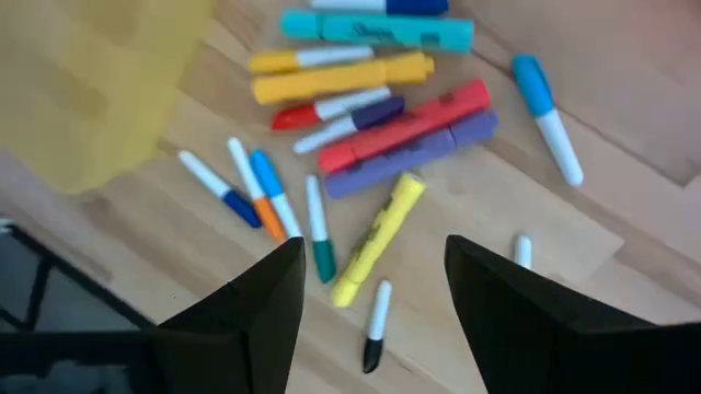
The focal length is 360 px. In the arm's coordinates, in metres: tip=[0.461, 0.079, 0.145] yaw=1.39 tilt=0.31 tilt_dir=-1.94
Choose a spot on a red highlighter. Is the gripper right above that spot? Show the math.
Red highlighter: pixel (406, 125)
Where the gripper would land: (426, 163)
Error right in the image ≈ -0.015 m
Error up in the image ≈ 0.025 m
Image right, in the arm's axes = (cos(yaw), sin(yaw)) = (cos(1.39), sin(1.39)) = (0.180, 0.984)
Image up, in the arm's axes = (-sin(yaw), cos(yaw)) = (-0.984, 0.180)
Move = error right × image right + error up × image up = -0.015 × (0.180, 0.984) + 0.025 × (-0.984, 0.180) = (-0.027, -0.010) m
Target = tip + move = (0.461, 0.079) + (-0.027, -0.010) = (0.434, 0.069) m
Distance to move = √((-0.027)² + (-0.010)²) = 0.029 m
Lined up (within 0.02 m)? 0.029 ≥ 0.02, so no
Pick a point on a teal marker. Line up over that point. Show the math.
Teal marker: pixel (378, 31)
Where the gripper would land: (426, 163)
Error right in the image ≈ -0.034 m
Error up in the image ≈ 0.081 m
Image right, in the arm's axes = (cos(yaw), sin(yaw)) = (cos(1.39), sin(1.39)) = (0.180, 0.984)
Image up, in the arm's axes = (-sin(yaw), cos(yaw)) = (-0.984, 0.180)
Move = error right × image right + error up × image up = -0.034 × (0.180, 0.984) + 0.081 × (-0.984, 0.180) = (-0.086, -0.019) m
Target = tip + move = (0.461, 0.079) + (-0.086, -0.019) = (0.375, 0.060) m
Distance to move = √((-0.086)² + (-0.019)²) = 0.088 m
Lined up to begin with (within 0.02 m)? 0.088 ≥ 0.02, so no
